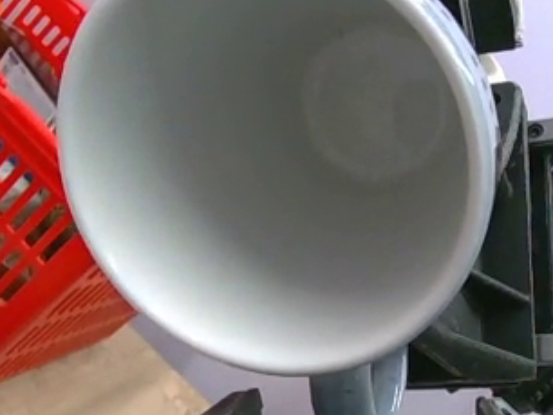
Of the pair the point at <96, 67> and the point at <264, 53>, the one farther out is the point at <264, 53>.
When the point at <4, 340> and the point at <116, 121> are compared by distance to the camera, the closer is the point at <116, 121>.
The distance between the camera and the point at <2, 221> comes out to 21.0 inches.
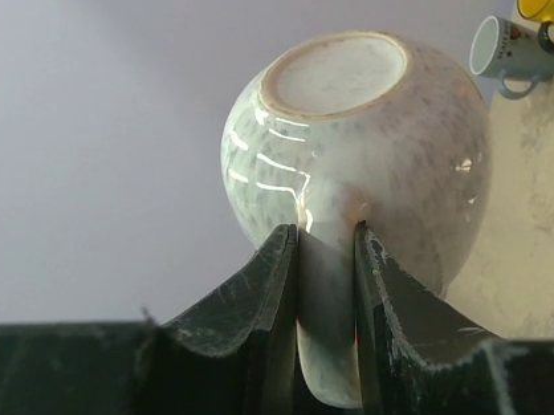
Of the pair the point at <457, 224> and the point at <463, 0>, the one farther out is the point at <463, 0>.
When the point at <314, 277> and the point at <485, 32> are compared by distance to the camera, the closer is the point at <314, 277>.
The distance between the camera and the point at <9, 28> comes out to 28.5 inches.
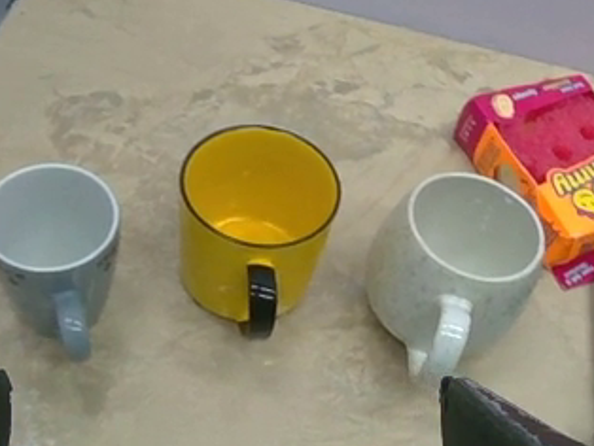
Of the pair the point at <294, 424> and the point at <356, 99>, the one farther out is the point at <356, 99>.
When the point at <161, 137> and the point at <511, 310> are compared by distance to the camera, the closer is the point at <511, 310>.
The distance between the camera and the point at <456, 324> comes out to 14.8 inches.
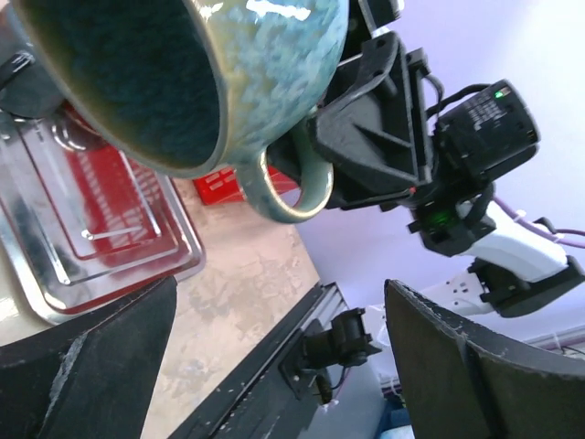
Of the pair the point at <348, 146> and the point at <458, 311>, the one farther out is the point at <458, 311>.
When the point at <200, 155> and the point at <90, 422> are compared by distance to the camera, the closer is the point at <90, 422>.
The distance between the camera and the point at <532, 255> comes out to 16.2 inches.
